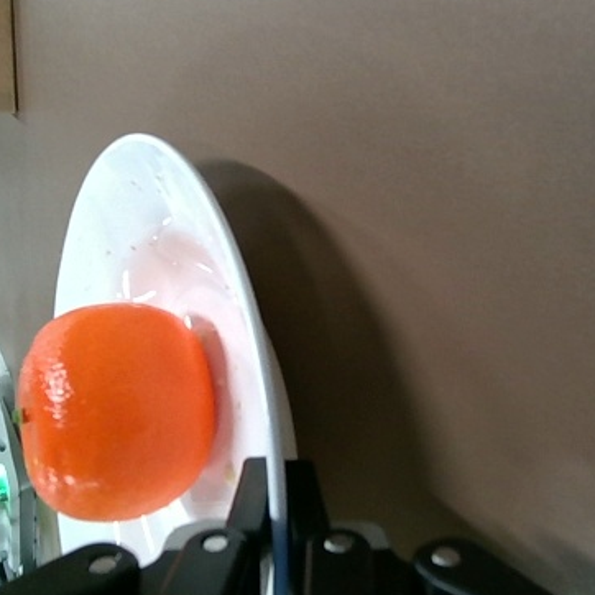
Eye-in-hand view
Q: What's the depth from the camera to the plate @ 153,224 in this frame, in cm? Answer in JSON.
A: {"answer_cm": 23.1}
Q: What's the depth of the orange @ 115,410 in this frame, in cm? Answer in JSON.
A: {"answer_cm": 18.8}
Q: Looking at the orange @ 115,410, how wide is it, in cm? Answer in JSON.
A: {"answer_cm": 6.6}
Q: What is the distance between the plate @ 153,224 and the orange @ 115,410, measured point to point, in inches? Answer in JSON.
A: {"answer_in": 2.8}
